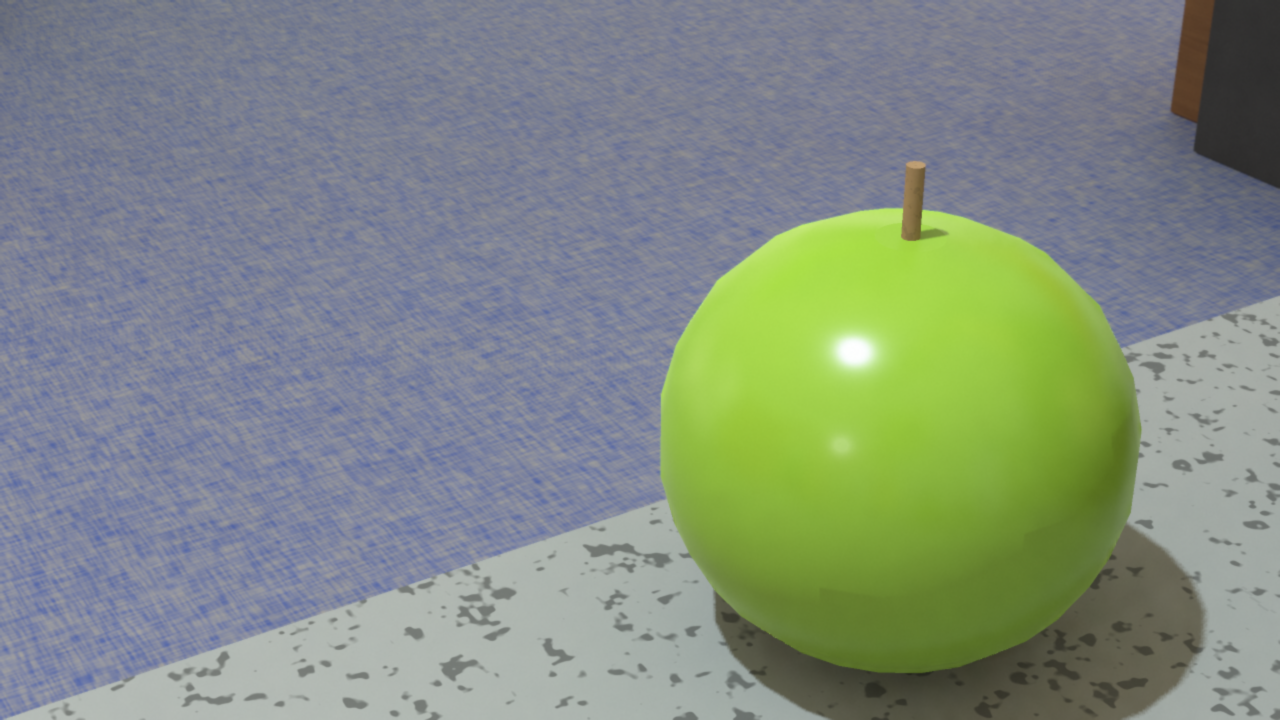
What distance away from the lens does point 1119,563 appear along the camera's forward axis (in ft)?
0.988

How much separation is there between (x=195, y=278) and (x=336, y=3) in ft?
3.061

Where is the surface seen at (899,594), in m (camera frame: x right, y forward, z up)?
(0.032, 0.247, -0.029)

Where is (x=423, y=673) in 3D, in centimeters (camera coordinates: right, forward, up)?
(-3.0, 27.6, -4.3)

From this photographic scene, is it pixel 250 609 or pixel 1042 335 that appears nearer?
pixel 1042 335

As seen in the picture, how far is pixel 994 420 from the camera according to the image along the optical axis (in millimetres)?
243

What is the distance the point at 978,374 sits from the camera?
244mm

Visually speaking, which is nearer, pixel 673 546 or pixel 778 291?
pixel 778 291

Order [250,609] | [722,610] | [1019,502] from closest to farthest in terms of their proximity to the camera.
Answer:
[1019,502] → [722,610] → [250,609]

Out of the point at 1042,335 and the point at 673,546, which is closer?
the point at 1042,335

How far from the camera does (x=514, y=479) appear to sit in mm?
1721

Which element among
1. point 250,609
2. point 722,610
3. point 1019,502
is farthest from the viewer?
point 250,609

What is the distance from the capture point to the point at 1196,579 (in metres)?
0.297

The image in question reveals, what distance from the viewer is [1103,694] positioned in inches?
10.73

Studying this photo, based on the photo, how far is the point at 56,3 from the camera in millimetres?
2896

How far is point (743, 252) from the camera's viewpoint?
213.8 centimetres

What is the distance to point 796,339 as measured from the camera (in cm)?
25.0

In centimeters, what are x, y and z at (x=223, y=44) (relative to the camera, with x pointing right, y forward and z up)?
(-57.2, 273.7, 43.3)

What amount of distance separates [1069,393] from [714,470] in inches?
1.79

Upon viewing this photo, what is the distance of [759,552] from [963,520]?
2.6 cm

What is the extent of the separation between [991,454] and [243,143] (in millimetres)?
2248

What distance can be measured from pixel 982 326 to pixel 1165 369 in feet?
0.397
